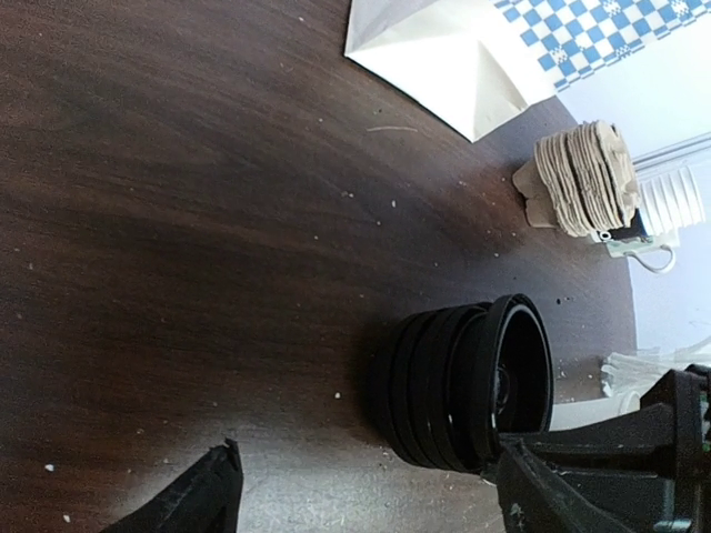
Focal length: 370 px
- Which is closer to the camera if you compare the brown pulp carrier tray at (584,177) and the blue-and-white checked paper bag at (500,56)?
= blue-and-white checked paper bag
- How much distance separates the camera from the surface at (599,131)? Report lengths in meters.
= 0.273
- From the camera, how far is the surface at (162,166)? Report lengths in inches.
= 5.9
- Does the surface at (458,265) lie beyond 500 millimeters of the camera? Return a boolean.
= False
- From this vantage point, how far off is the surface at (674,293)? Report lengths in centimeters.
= 65.2
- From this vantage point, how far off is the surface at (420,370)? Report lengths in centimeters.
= 16.7
